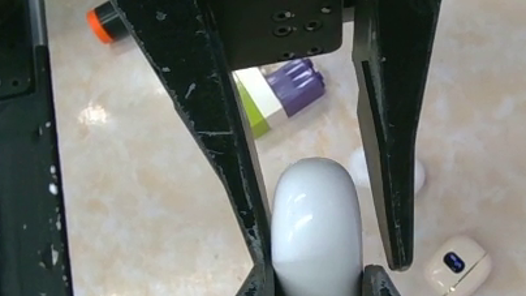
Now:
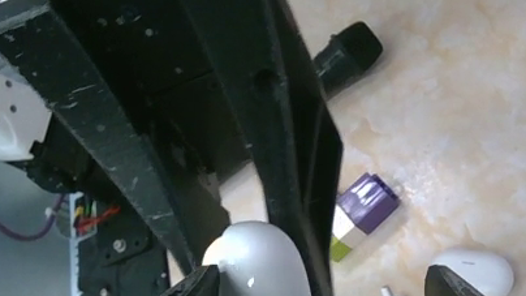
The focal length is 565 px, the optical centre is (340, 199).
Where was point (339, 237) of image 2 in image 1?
[264, 116]
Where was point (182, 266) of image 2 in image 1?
moved
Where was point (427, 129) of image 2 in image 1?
hidden
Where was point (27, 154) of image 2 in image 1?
out of view
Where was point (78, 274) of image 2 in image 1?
out of view
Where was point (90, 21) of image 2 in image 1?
out of view
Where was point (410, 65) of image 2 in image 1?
out of view
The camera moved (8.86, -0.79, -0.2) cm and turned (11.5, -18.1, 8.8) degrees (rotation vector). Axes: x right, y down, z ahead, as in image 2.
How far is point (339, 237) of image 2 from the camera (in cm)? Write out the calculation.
Match in image 1: (264, 116)
Lens distortion: small
With the camera's turn undone = (264, 116) rotated by (-11.5, 18.1, -8.8) degrees = (441, 229)
Shift in x = 441 - 339 = 102 px
Pixels from centre = 441 - 340 = 101 px
Depth = (focal length · move right - pixels from centre · move ahead) / shift = (565 · 8.86 - 101 · (-0.2)) / 102 = (5005.9 - (-20.2)) / 102 = 5026.1 / 102 = 49.3 cm
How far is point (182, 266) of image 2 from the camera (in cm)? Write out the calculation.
Match in image 1: it moved, so can't triangulate
Depth ≈ 17.3 cm
